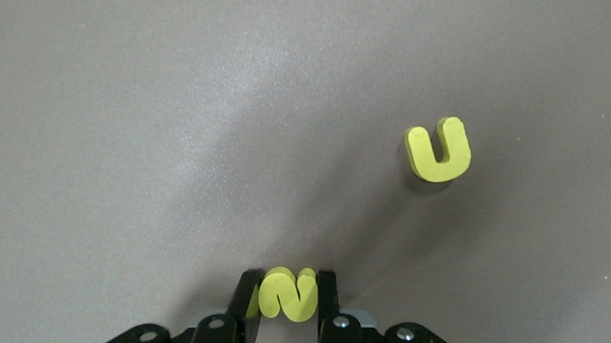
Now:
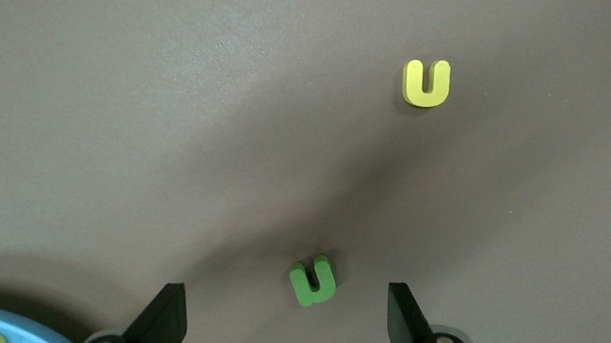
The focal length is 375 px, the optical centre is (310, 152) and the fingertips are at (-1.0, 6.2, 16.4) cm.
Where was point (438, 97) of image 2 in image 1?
[460, 164]
